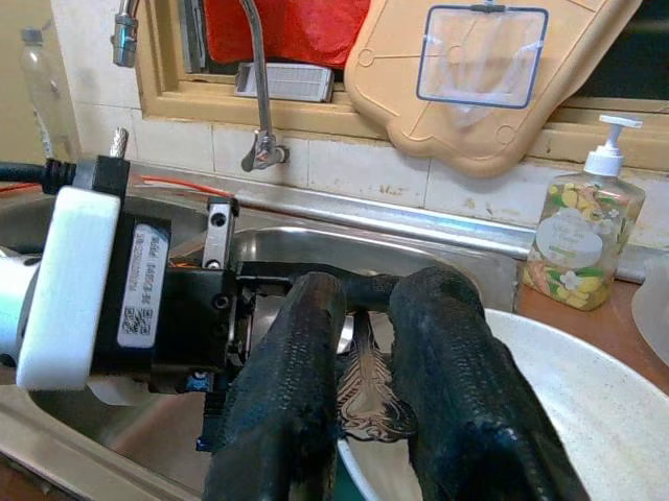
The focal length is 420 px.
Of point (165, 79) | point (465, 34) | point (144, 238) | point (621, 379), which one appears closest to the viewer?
point (144, 238)

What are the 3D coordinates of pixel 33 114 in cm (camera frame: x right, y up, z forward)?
(-58.3, 25.3, 81.3)

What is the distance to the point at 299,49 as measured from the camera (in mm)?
644

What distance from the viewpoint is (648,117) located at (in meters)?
0.499

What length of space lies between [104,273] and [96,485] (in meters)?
0.184

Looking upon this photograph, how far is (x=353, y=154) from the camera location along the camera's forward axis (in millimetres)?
624

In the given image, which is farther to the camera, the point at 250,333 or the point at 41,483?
the point at 41,483

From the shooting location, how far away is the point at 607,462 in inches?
7.99

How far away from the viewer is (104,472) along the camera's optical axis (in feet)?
0.750

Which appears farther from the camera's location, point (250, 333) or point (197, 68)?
point (197, 68)

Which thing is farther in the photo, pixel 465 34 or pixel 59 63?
pixel 59 63

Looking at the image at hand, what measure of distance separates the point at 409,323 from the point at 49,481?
244mm

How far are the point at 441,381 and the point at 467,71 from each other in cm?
49.2

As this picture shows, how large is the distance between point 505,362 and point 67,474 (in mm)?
257

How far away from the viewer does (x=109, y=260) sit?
0.103 metres

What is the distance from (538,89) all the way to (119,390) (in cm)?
51.3

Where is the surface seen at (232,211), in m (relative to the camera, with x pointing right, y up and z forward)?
(-0.043, 0.014, 0.176)

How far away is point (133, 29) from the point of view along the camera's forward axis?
19.78 inches

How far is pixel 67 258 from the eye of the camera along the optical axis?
0.316 feet

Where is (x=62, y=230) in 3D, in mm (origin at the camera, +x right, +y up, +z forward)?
(-63, 3, 96)

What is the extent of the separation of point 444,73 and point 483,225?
20.0cm

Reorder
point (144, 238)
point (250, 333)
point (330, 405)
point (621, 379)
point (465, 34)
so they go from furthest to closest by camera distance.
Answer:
point (465, 34) > point (621, 379) > point (250, 333) > point (144, 238) > point (330, 405)

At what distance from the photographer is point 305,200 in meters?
0.652
